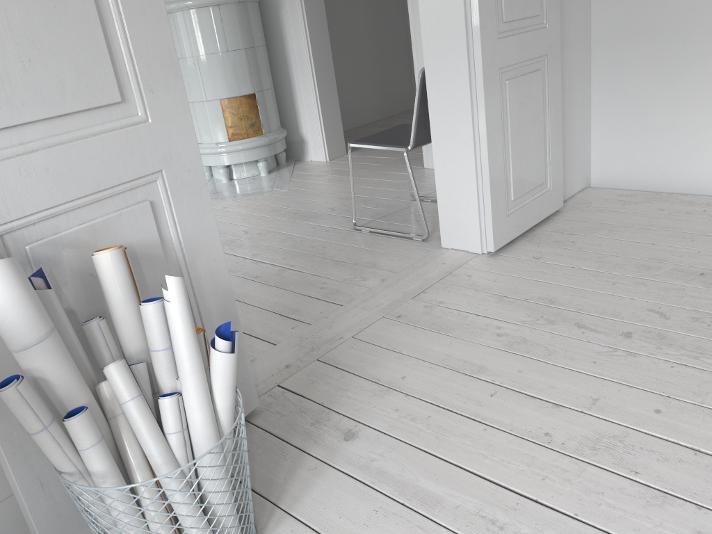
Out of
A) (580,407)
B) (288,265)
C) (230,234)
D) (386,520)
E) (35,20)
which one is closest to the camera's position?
(35,20)

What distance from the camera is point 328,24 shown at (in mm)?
5859

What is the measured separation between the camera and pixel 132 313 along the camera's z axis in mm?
1305

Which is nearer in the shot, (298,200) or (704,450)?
(704,450)

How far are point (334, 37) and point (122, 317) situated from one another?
5.18 meters

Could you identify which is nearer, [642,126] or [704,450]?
[704,450]

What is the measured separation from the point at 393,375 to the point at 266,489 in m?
0.56

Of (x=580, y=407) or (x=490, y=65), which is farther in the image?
(x=490, y=65)

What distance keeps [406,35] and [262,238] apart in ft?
13.8

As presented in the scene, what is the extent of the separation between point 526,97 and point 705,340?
4.21 feet

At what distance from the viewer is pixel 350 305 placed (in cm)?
243

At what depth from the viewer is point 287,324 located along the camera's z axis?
236 cm

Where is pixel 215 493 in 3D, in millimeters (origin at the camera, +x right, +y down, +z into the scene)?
(-291, 472, 1273)

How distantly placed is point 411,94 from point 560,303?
5135 mm

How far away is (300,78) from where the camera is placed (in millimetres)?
4846

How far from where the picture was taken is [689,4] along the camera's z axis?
283 cm

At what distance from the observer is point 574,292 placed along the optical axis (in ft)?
7.44

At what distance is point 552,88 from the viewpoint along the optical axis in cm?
282

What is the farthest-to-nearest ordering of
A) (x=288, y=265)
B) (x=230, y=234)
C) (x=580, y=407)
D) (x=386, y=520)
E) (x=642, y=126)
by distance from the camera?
(x=230, y=234)
(x=642, y=126)
(x=288, y=265)
(x=580, y=407)
(x=386, y=520)

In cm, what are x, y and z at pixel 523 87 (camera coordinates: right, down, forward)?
(72, -76, 263)

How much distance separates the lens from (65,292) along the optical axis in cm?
129

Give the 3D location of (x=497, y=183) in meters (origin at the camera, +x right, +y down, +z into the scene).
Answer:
(0.60, -0.34, 2.60)

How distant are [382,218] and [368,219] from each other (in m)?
0.08
